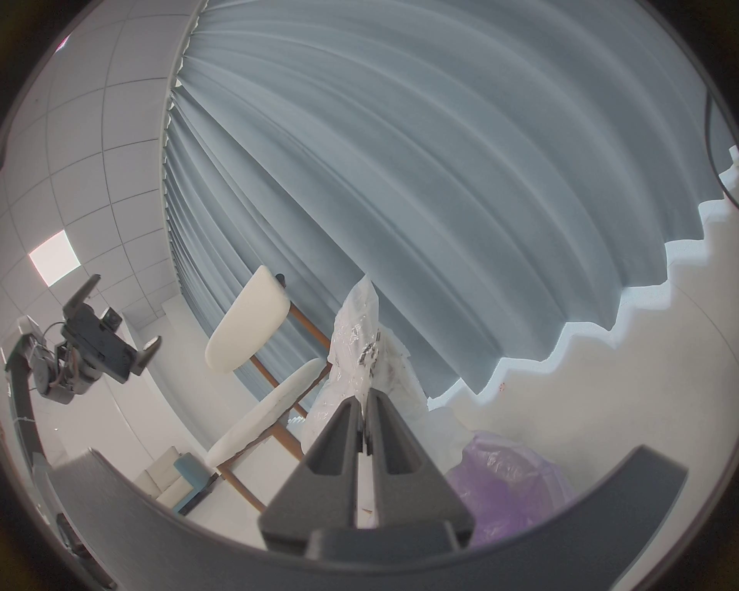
> Okay, the spot at pixel <206, 224> versus the spot at pixel <487, 402>: which one's closer to the camera?
(A) the spot at pixel <206, 224>
(B) the spot at pixel <487, 402>
B
> Please report the distance between the lens and the spot at pixel <442, 247>.
(A) 44.9cm
(B) 21.4cm
A
> how far between the spot at pixel <280, 351> and the spot at pixel <206, 224>
(A) 92.9cm
(B) 130.1cm
(C) 47.4cm
(D) 66.3cm
A
> Can you tell how far the spot at pixel <357, 141> is from the camera?
(A) 39.8cm
(B) 66.9cm
(C) 14.1cm
(D) 23.7cm
A
> Say the depth of the spot at pixel <509, 396>.
(A) 20.6cm
(B) 42.0cm
(C) 5.0cm
(D) 10.1cm
B
> From where the camera is, is the spot at pixel <280, 351> the more distant one compared to the spot at pixel <203, 364>?
(A) No
(B) Yes
A
> Straight-line distance, the spot at pixel <487, 402> to the spot at pixel <509, 396>?
(A) 3.3cm
(B) 7.0cm
B
> What's the length of the vector from the spot at pixel <203, 364> to the spot at pixel <357, 141>?
(A) 655.5cm
(B) 339.5cm
B
